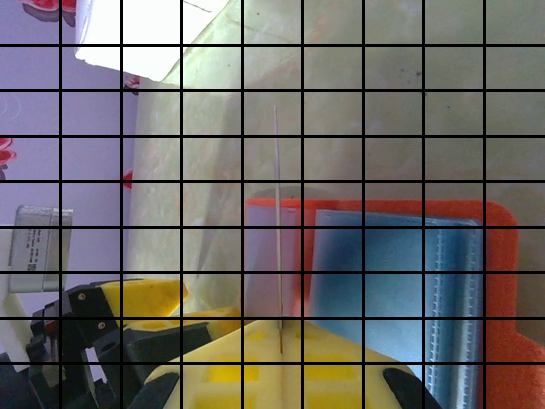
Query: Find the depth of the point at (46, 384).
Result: 15.1 cm.
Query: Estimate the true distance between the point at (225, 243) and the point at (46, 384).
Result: 11.9 cm.
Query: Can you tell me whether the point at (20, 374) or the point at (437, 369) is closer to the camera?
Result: The point at (437, 369).
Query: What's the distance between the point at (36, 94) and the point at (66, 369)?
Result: 52.7 cm.
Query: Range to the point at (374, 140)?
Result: 12.7 cm.
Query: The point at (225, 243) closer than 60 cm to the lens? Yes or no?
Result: Yes.
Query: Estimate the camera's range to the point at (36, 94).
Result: 52.8 cm.
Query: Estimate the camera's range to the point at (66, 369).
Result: 16.6 cm.
